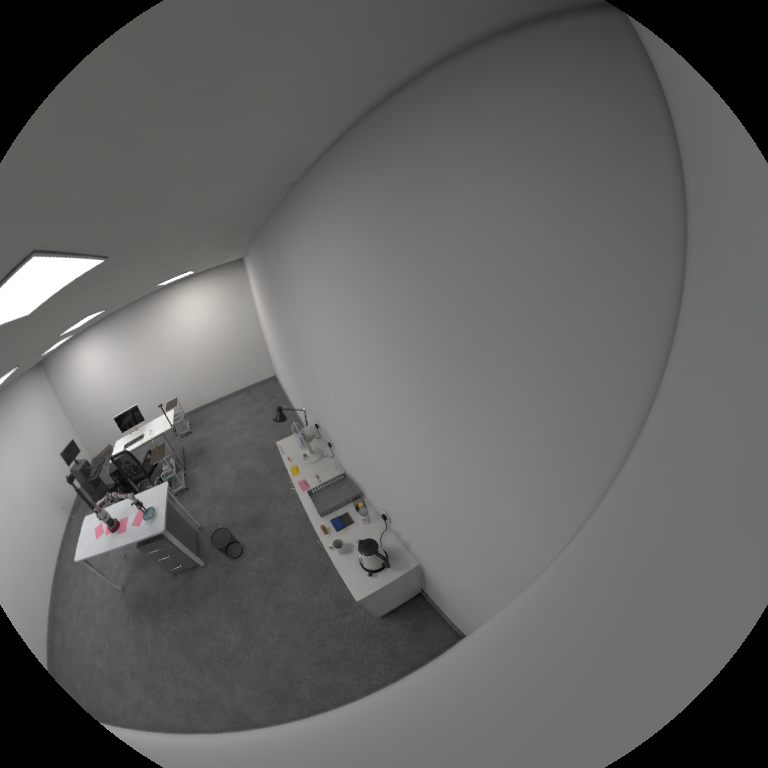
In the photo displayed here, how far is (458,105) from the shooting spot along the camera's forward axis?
23.0 centimetres

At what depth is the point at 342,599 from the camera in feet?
5.634

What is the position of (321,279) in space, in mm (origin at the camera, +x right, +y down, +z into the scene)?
(-244, -408, 969)

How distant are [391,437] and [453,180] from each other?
0.814 metres

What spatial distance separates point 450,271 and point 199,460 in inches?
177.86

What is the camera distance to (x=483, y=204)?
0.305 m

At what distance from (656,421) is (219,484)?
4000 mm

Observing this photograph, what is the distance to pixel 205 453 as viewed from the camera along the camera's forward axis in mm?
3574

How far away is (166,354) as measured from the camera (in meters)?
4.028

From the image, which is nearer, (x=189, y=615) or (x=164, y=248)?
(x=164, y=248)

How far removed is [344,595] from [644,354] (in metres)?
2.479

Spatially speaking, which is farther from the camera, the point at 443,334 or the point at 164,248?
the point at 164,248

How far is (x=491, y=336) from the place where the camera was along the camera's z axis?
40.4 centimetres

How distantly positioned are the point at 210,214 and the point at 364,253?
88.0 centimetres

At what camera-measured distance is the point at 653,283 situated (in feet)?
0.527

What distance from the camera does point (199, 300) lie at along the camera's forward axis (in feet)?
13.391

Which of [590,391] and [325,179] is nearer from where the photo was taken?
[590,391]

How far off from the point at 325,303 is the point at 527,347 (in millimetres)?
856

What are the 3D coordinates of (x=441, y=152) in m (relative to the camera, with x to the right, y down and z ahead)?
(0.092, -0.372, 0.308)

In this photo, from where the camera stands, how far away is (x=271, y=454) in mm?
3457

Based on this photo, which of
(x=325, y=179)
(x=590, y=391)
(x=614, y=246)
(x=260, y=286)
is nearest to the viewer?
(x=614, y=246)

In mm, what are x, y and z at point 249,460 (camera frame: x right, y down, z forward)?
(-1923, 1094, 3378)

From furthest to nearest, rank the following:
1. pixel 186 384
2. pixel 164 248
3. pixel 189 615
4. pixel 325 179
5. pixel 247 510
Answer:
pixel 186 384 → pixel 247 510 → pixel 189 615 → pixel 164 248 → pixel 325 179
